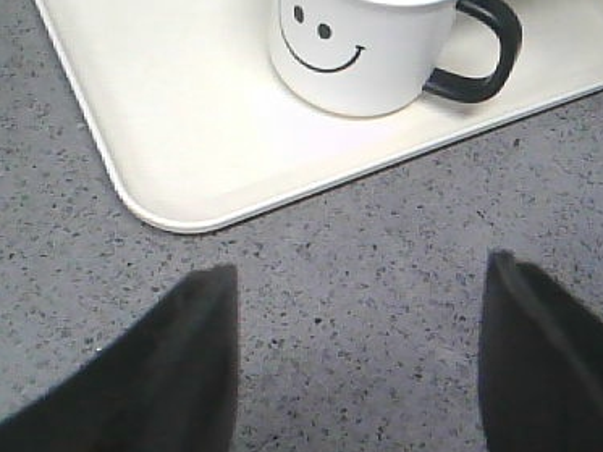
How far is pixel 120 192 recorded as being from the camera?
342mm

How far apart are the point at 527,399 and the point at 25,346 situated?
0.259 meters

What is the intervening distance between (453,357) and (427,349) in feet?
0.037

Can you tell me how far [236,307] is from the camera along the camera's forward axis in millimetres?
120

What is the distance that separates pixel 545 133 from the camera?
0.406 meters

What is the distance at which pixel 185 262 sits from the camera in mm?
347

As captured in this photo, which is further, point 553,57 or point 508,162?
point 553,57

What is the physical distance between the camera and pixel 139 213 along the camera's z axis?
0.339 metres

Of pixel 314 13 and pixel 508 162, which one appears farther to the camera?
pixel 508 162

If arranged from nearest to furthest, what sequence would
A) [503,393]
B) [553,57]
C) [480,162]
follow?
[503,393]
[480,162]
[553,57]

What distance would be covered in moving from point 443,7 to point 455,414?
0.549 feet

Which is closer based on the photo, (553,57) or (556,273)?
(556,273)

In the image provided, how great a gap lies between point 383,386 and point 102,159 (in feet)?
0.502

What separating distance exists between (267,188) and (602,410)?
0.952ft

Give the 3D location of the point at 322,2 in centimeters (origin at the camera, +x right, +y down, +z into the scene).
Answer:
(0.8, -9.4, 32.5)

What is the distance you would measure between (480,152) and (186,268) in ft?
0.514

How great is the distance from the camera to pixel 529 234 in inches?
14.68

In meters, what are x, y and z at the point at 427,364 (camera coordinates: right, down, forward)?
(0.053, 0.057, 0.336)

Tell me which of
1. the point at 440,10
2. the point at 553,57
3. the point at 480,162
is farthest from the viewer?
the point at 553,57

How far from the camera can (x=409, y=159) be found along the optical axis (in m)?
0.386

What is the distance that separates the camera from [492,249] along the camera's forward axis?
36.6 cm

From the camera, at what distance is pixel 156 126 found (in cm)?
37.6

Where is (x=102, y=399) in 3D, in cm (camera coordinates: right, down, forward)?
(-2.0, 1.7, 8.4)
